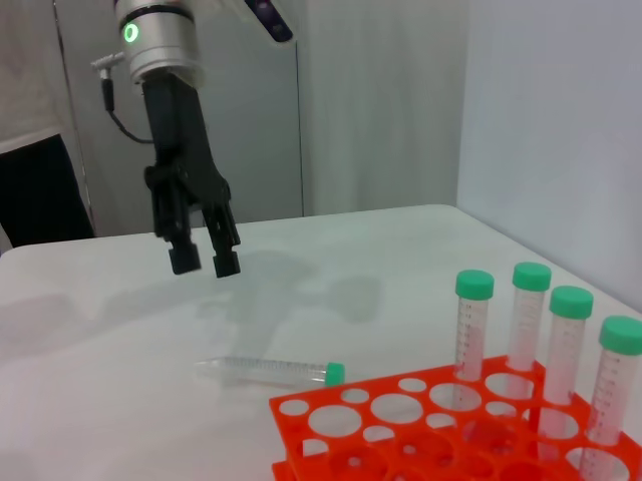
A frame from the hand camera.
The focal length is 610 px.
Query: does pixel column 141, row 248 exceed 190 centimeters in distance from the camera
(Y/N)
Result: N.
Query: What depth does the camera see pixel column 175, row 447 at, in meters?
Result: 0.439 meters.
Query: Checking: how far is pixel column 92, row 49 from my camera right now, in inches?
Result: 55.4 inches.
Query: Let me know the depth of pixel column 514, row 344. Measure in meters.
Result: 0.411 meters.
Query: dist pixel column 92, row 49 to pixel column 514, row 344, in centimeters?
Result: 130.2 centimeters.
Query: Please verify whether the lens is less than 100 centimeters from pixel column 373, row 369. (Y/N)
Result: Y.
